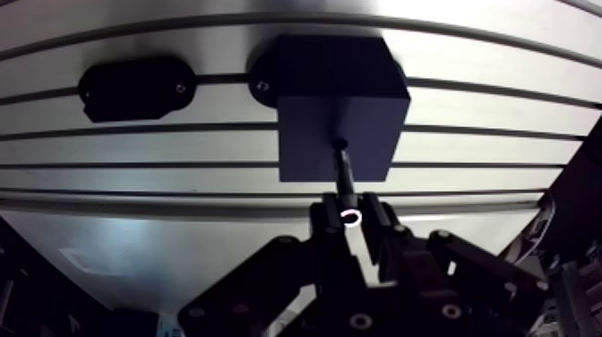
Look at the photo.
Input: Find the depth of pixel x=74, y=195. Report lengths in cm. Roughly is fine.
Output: 37 cm
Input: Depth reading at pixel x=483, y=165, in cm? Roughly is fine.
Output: 33 cm
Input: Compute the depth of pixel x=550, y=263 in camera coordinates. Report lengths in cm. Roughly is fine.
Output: 287 cm
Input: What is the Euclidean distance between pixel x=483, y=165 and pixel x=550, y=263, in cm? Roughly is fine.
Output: 383 cm
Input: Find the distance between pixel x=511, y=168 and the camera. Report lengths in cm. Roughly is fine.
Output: 33 cm
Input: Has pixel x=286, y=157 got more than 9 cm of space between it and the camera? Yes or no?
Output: yes
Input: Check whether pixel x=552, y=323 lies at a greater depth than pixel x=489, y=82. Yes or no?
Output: yes
